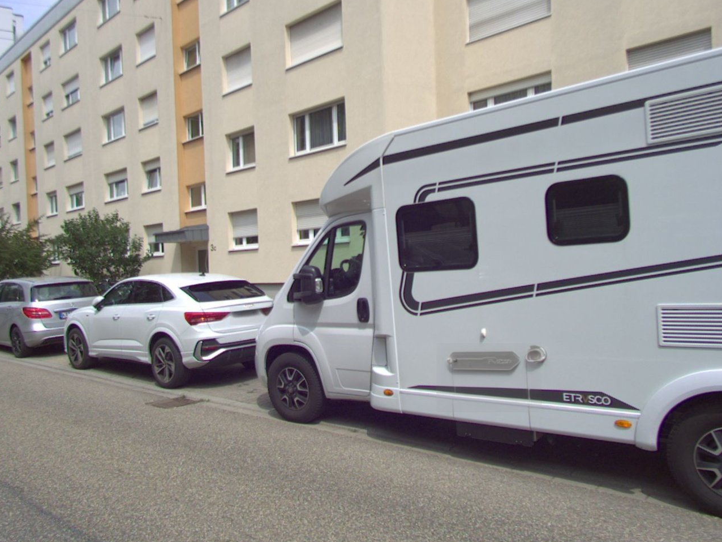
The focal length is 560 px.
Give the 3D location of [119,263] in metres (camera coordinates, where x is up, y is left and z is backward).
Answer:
(0.29, 10.04, -22.80)

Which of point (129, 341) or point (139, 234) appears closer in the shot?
point (129, 341)

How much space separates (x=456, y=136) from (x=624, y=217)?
1.32m

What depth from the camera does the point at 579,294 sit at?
3942mm

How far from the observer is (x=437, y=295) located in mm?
4578

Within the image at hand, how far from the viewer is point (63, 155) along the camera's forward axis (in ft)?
99.5

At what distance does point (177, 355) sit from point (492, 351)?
15.7ft

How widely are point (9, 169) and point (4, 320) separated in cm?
3122

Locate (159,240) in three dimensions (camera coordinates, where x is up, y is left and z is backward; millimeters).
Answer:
(1142, 7874, -21617)

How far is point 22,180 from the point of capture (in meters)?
35.1

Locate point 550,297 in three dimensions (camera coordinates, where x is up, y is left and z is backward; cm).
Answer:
(-18, -132, -404)

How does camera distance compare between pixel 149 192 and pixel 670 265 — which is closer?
pixel 670 265

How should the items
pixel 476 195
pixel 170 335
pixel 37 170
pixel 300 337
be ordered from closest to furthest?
pixel 476 195 < pixel 300 337 < pixel 170 335 < pixel 37 170

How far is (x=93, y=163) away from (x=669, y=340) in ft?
96.0

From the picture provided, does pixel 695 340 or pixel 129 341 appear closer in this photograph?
pixel 695 340

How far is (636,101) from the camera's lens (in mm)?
3669

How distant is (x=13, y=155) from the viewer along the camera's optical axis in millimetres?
36042

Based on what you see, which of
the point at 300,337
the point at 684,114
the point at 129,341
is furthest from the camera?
the point at 129,341

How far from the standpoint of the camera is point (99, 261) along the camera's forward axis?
2232 centimetres

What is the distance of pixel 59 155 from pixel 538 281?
108ft

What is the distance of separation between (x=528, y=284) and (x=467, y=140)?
1147mm

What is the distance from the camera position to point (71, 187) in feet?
97.7

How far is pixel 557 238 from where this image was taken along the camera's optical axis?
401cm
